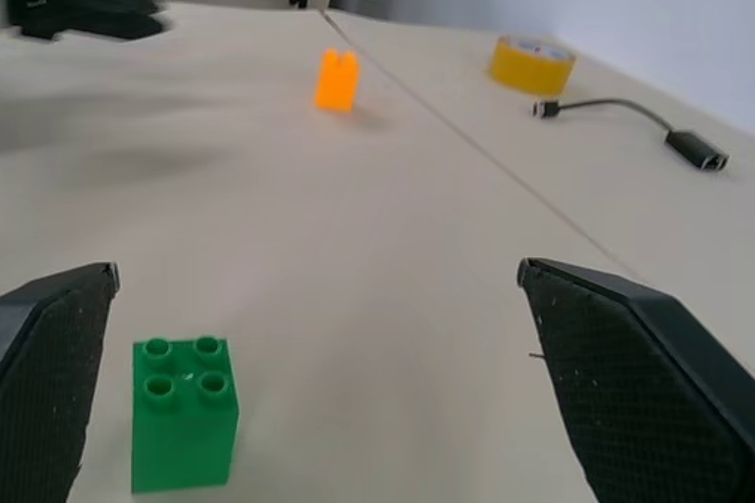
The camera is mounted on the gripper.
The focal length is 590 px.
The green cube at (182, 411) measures 31 mm across.
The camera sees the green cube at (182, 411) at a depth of 171 mm.
